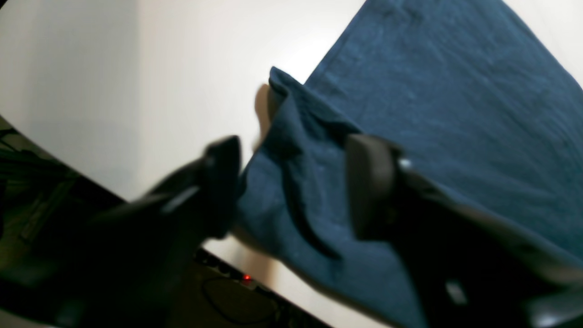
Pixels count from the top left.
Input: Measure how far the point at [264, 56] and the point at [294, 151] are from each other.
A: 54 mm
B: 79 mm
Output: B
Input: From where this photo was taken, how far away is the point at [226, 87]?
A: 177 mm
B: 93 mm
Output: A
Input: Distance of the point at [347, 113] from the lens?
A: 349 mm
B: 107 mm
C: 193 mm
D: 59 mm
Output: C
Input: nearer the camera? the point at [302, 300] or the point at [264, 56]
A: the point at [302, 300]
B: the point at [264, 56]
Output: A
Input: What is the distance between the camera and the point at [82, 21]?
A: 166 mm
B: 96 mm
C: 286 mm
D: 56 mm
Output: A
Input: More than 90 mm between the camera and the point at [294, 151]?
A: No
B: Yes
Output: B
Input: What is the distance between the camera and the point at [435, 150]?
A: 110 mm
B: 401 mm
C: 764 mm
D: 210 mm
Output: D
